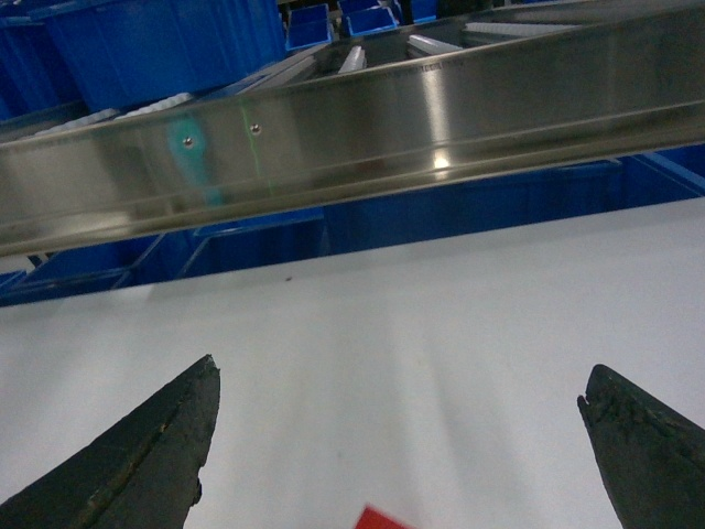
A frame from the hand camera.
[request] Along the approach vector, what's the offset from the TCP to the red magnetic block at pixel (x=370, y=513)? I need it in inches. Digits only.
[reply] 2.1
